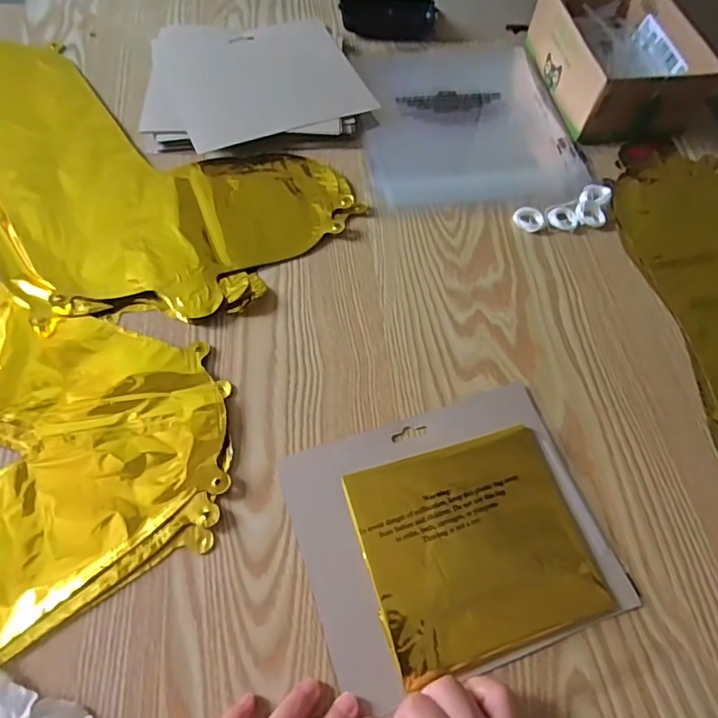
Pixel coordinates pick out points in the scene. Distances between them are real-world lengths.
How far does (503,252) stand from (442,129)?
0.566 ft

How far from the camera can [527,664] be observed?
12.44 inches

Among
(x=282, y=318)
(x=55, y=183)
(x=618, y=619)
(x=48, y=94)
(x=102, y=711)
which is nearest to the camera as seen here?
(x=102, y=711)

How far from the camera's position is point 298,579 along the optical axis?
0.335 meters

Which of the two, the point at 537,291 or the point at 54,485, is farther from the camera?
the point at 537,291

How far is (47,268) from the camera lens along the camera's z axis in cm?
43.8

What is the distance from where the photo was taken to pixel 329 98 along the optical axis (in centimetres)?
55.5

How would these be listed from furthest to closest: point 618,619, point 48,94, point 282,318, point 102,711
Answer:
point 48,94 > point 282,318 > point 618,619 > point 102,711

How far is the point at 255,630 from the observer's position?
1.045 ft

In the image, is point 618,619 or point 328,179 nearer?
point 618,619

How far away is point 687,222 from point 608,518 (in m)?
0.306

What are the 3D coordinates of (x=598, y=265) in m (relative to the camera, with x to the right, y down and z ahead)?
(0.216, -0.084, 0.477)

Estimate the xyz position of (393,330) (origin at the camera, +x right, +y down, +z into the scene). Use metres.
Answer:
(0.028, -0.023, 0.430)

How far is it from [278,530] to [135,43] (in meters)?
0.580

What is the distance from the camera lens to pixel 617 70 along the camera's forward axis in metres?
0.586

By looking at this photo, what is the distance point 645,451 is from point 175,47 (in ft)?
1.989

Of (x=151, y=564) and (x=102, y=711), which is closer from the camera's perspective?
(x=102, y=711)

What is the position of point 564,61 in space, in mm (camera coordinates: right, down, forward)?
(216, -314, 559)

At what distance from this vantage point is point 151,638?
12.42 inches

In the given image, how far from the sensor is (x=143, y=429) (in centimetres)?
37.3

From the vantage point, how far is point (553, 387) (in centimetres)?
41.0

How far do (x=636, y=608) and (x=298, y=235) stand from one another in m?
0.377

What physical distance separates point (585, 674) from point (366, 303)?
11.64 inches
